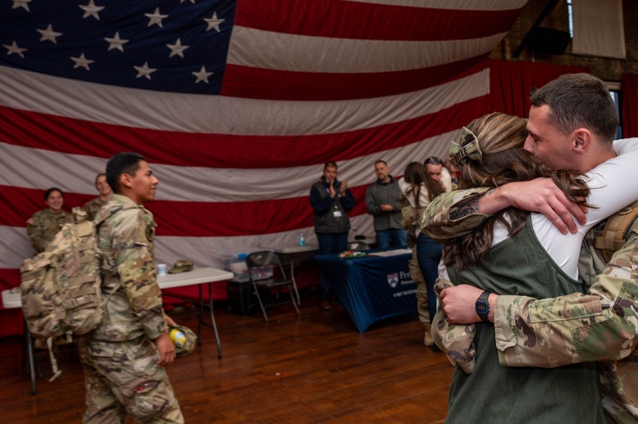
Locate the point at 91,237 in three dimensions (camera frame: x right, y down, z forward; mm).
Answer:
(-861, 96, 2222)

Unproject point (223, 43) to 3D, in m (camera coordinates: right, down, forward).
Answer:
(-0.90, -1.60, 5.38)

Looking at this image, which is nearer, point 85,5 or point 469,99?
point 85,5

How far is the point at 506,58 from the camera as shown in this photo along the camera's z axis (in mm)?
8999

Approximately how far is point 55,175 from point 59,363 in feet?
5.78

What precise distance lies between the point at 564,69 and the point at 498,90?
1.51m

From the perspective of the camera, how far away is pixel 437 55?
6.58 m

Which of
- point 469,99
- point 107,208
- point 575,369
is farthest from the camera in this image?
point 469,99

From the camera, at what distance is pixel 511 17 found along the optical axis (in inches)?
264

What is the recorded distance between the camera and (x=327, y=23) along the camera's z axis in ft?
18.2

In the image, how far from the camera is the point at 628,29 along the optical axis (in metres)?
10.4

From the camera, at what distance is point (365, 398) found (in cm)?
348

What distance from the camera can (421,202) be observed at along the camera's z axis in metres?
4.46

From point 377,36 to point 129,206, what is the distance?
4331mm

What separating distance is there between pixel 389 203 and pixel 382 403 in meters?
3.17

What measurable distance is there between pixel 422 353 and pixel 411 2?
3561 mm

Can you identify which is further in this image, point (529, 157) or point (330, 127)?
point (330, 127)

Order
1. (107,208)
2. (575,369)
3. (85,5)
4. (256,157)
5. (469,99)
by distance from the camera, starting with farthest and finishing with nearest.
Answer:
(469,99) > (256,157) > (85,5) > (107,208) > (575,369)

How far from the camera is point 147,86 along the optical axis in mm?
5737

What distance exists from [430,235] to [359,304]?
4107 mm

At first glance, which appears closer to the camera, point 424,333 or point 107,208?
point 107,208

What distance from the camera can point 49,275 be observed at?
87.0 inches

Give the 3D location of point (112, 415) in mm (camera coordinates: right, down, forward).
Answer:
(-823, 812, 2354)
